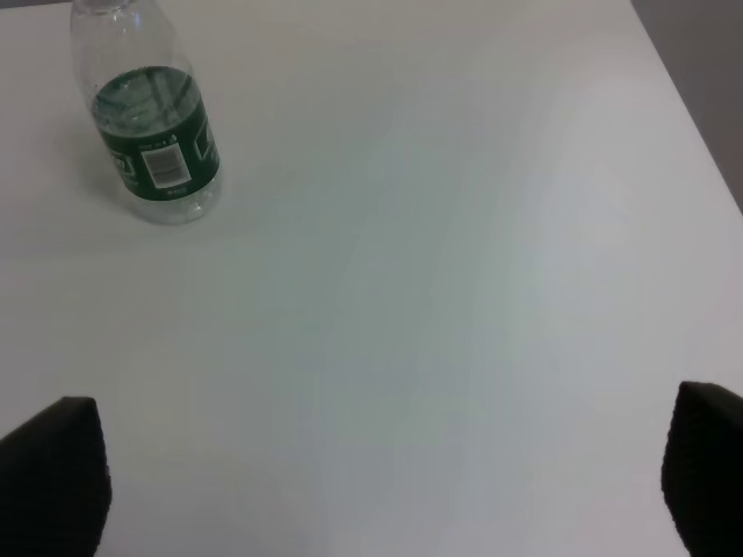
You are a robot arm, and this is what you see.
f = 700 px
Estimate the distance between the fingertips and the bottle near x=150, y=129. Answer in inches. 11.9 in
